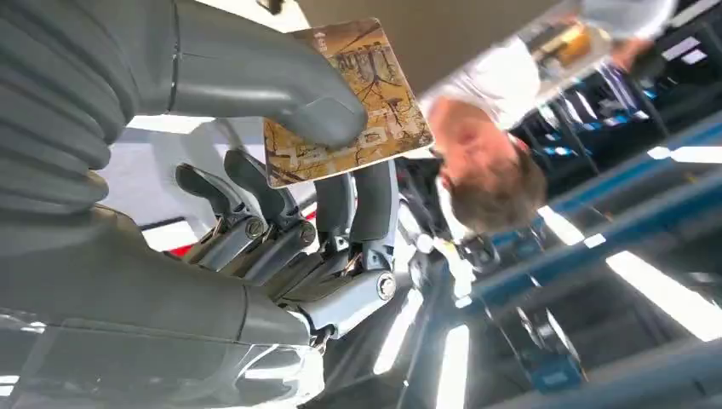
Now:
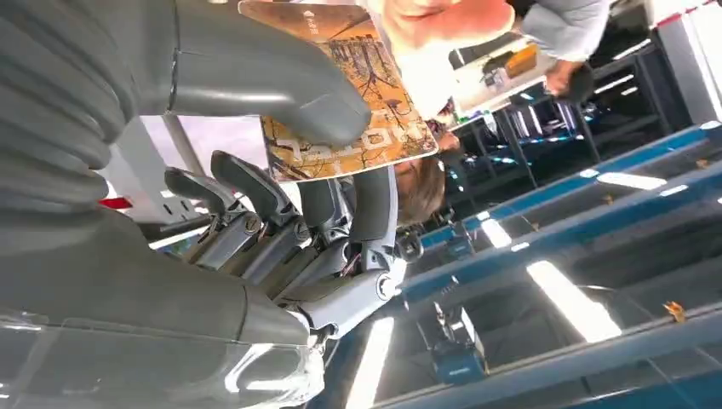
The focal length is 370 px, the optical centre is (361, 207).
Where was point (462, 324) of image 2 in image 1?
[551, 328]
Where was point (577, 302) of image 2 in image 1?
[673, 295]
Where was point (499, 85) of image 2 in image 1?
[554, 78]
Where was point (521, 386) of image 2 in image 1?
[625, 390]
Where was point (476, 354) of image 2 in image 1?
[571, 359]
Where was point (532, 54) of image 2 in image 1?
[587, 42]
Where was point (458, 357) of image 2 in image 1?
[551, 363]
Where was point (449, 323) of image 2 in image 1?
[536, 328]
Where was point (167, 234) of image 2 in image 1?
hidden
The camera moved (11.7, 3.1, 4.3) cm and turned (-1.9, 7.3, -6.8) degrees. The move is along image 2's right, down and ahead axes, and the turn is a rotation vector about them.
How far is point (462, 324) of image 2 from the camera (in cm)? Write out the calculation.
Match in image 1: (551, 328)
Lens distortion: small
Without the rotation = (551, 328) rotated by (1.9, -7.3, 6.8) degrees = (480, 326)
Disparity in x = 480 - 462 = 18 px
Pixels from centre = 480 - 361 = 119 px
Depth = (focal length × move right - pixels from centre × move ahead) / disparity = (370 × 11.7 - 119 × 4.3) / 18 = (4329 - 511.7) / 18 = 3817.3 / 18 = 212.1 cm
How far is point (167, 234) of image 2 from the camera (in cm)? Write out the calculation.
Match in image 1: hidden, so can't triangulate
Depth ≈ 124.4 cm
